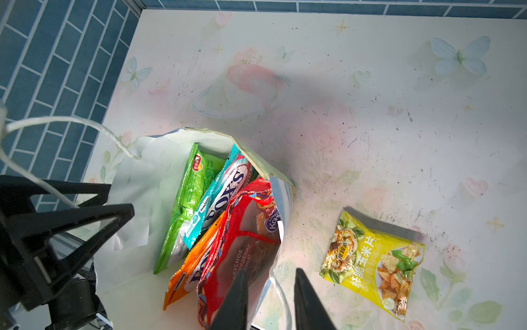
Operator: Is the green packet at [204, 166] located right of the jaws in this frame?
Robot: No.
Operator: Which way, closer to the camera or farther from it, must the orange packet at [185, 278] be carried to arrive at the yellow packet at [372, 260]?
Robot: Farther.
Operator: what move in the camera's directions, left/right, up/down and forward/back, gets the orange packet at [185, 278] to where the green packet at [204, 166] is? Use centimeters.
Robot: Right 1.6 cm / up 12.9 cm / forward 2.0 cm.
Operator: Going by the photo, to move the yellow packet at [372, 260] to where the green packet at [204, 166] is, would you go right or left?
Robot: Left.
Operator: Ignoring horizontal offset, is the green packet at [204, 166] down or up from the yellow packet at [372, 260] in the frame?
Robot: Up.
